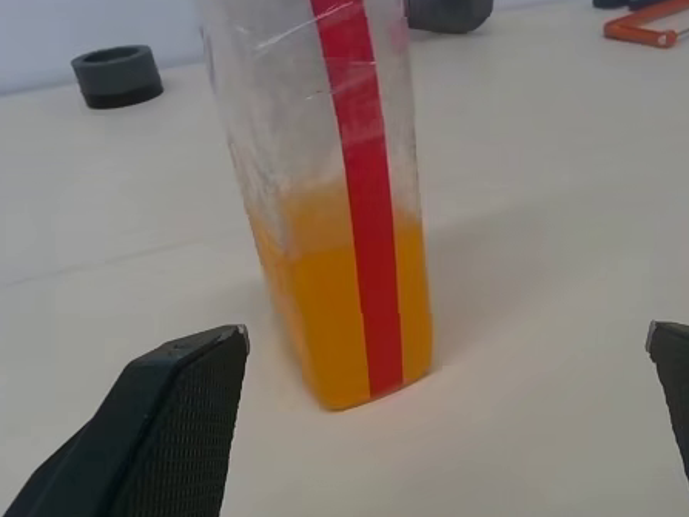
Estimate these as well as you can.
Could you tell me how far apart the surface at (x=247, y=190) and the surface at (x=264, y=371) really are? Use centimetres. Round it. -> 7
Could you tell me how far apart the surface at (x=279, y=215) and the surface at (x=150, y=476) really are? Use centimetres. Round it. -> 11
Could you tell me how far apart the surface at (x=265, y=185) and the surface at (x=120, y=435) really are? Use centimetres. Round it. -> 10
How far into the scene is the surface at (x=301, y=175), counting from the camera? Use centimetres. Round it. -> 16
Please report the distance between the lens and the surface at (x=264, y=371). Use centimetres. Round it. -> 22
